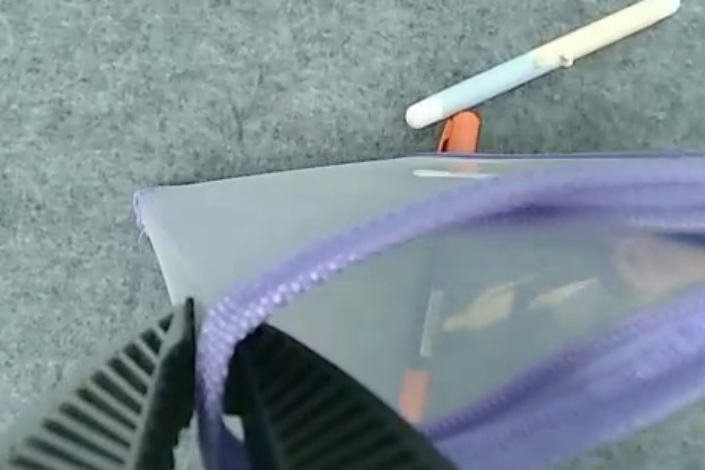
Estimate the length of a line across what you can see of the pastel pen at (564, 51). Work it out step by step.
Actual size ≈ 14.2 cm
Endpoints: (407, 122), (679, 0)
Size in pixels = sqrt((679 - 407)^2 + (122 - 0)^2) = 298 px
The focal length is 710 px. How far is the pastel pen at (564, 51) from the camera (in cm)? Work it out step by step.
Distance = focal length * actual size / size in pixels = 710 * 14.2 / 298 = 33.8 cm
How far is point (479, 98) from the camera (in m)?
0.318
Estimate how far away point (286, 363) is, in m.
0.114
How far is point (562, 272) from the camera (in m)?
0.265
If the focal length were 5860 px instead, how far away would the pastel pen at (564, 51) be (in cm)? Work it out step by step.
Distance = focal length * actual size / size in pixels = 5860 * 14.2 / 298 = 279.2 cm
